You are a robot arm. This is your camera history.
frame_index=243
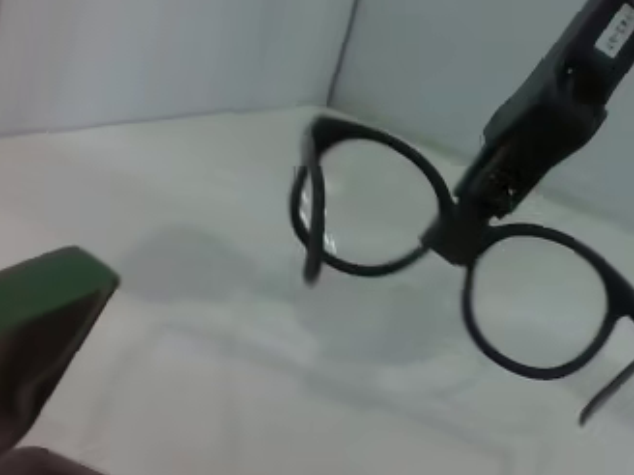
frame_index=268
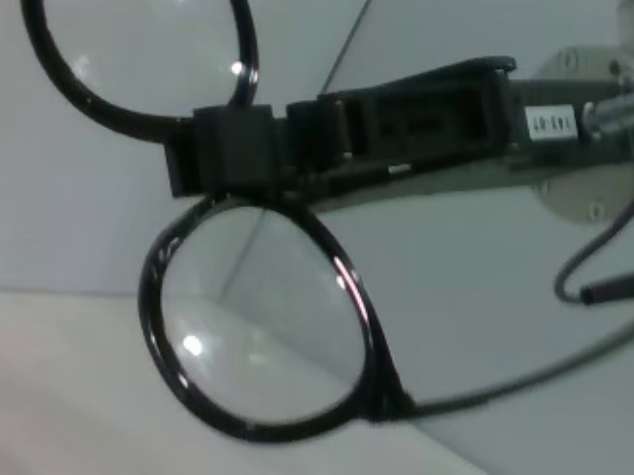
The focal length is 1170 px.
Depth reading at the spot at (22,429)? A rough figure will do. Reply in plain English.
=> The distance from the camera to the spot at (22,429) comes out to 20 inches.
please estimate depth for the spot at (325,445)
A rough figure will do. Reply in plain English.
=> From the viewpoint of this photo, the spot at (325,445) is 28 inches away.
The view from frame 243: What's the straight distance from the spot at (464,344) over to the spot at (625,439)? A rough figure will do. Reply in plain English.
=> The real-world distance between the spot at (464,344) and the spot at (625,439) is approximately 4 inches.
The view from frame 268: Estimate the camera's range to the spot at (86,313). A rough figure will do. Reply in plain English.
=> The spot at (86,313) has a depth from the camera of 28 inches.
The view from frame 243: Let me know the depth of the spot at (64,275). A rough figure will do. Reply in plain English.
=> The distance between the lens and the spot at (64,275) is 12 inches.
